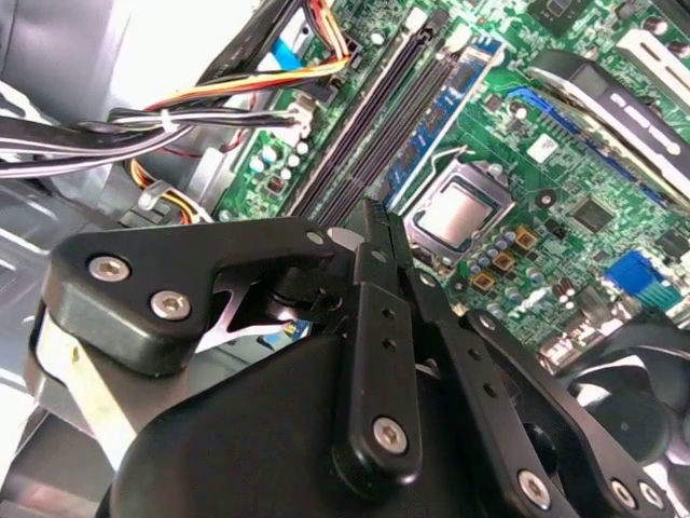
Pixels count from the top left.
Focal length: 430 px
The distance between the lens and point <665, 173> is 16.2 cm.
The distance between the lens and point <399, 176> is 18.2 cm.
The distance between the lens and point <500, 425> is 7.8 cm.
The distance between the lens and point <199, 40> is 22.7 cm.
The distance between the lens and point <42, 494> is 20.8 cm.
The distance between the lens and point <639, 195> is 24.1 cm.
